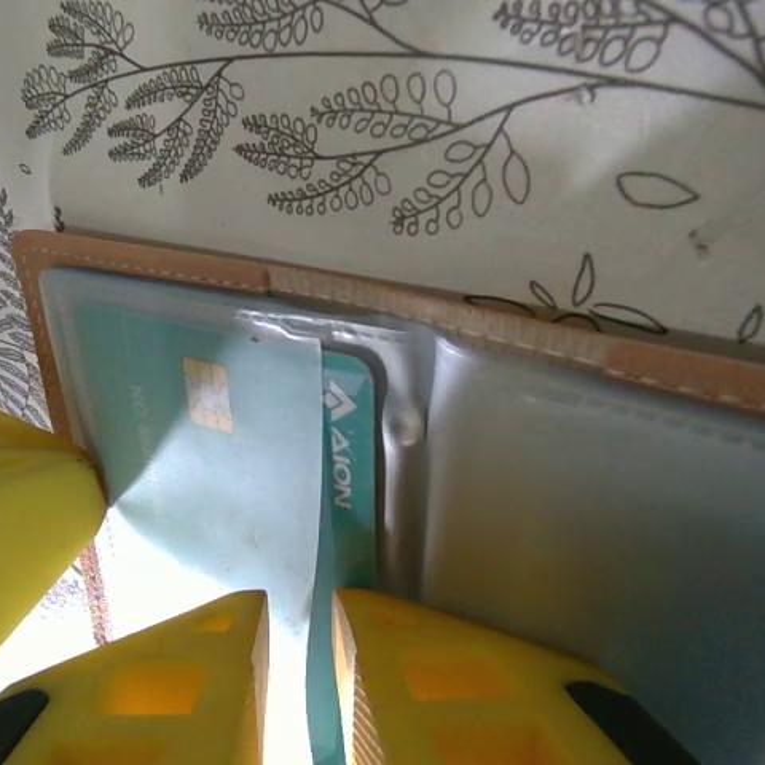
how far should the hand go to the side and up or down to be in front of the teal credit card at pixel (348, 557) Right by 0.2 inches, then up by 0.4 inches
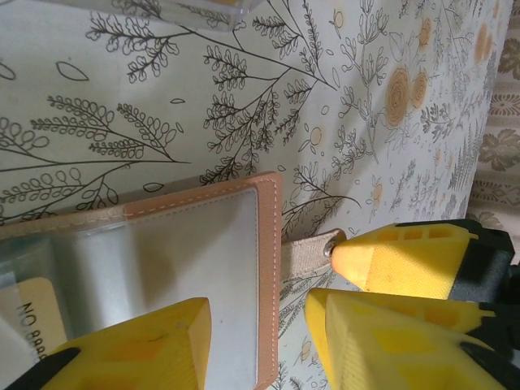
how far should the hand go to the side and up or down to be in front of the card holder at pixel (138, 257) Left by 1.5 inches, then up by 0.6 inches
